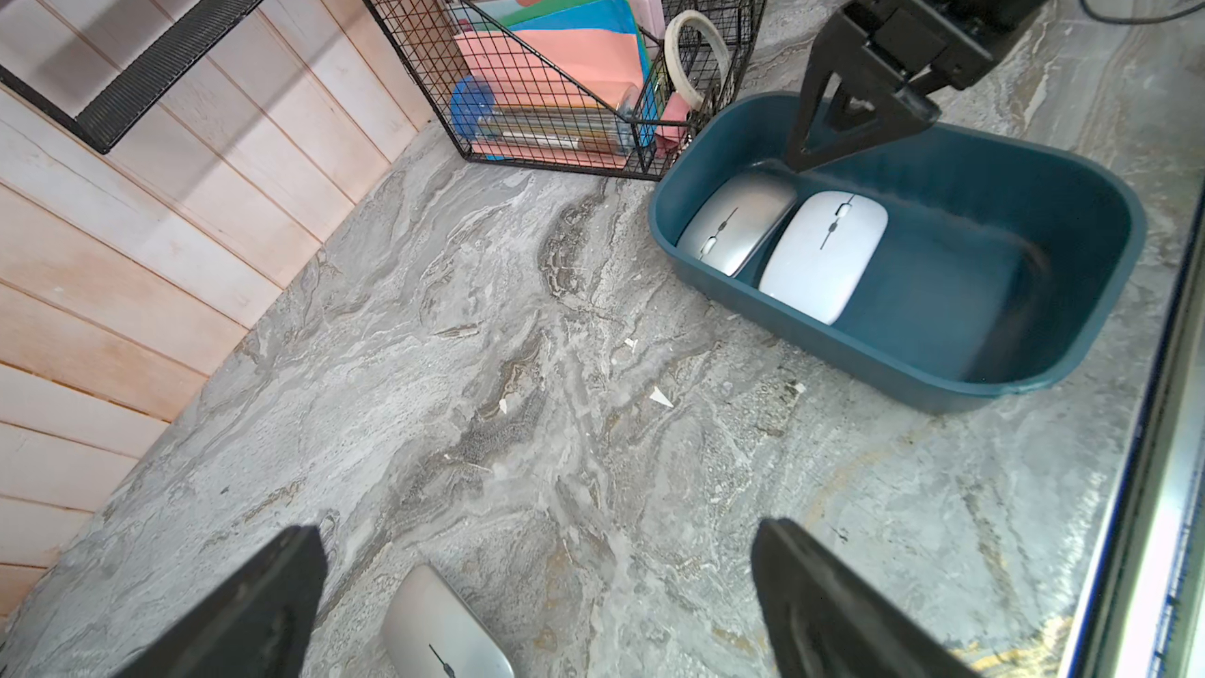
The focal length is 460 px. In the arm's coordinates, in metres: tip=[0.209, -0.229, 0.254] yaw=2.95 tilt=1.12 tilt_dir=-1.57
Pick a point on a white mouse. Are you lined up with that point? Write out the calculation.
White mouse: pixel (829, 240)
Spot straight below the gripper: (690, 592)
Error right in the image ≈ 0.137 m
Error up in the image ≈ 0.193 m
Image right, in the arm's axes = (cos(yaw), sin(yaw)) = (cos(2.95), sin(2.95)) = (-0.982, 0.190)
Image up, in the arm's axes = (-sin(yaw), cos(yaw)) = (-0.190, -0.982)
Move = error right × image right + error up × image up = 0.137 × (-0.982, 0.190) + 0.193 × (-0.190, -0.982) = (-0.171, -0.163) m
Target = tip + move = (0.209, -0.229) + (-0.171, -0.163) = (0.038, -0.392) m
Length of the move = √((-0.171)² + (-0.163)²) = 0.236 m
Lined up (within 0.02 m)? 0.236 ≥ 0.02, so no
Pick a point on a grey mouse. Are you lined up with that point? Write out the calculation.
Grey mouse: pixel (747, 206)
Spot straight below the gripper: (690, 592)
Error right in the image ≈ 0.093 m
Error up in the image ≈ 0.238 m
Image right, in the arm's axes = (cos(yaw), sin(yaw)) = (cos(2.95), sin(2.95)) = (-0.982, 0.190)
Image up, in the arm's axes = (-sin(yaw), cos(yaw)) = (-0.190, -0.982)
Move = error right × image right + error up × image up = 0.093 × (-0.982, 0.190) + 0.238 × (-0.190, -0.982) = (-0.137, -0.216) m
Target = tip + move = (0.209, -0.229) + (-0.137, -0.216) = (0.072, -0.445) m
Length of the move = √((-0.137)² + (-0.216)²) = 0.256 m
Lined up (within 0.02 m)? 0.256 ≥ 0.02, so no
